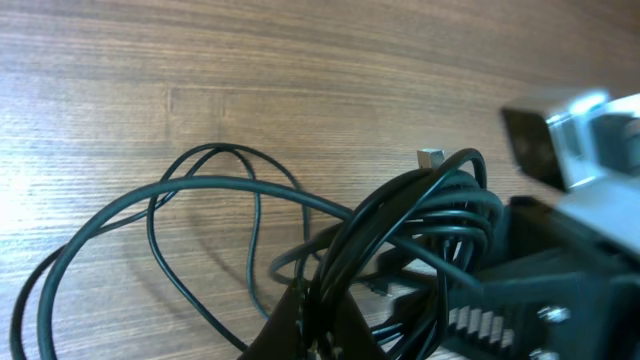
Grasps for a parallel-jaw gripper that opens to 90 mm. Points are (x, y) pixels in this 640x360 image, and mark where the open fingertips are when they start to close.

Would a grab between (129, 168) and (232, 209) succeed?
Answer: No

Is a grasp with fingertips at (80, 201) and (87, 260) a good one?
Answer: No

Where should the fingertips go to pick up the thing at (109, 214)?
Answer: [[130, 174], [149, 221]]

